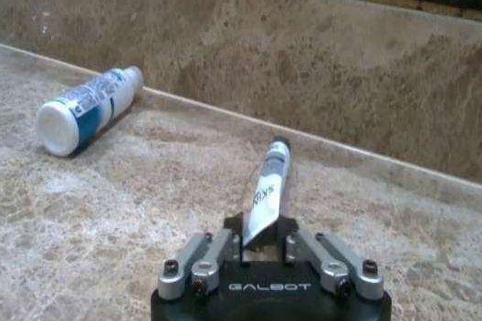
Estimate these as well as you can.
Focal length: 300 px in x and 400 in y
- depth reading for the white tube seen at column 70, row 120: 10 in
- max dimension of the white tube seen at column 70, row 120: 5 in
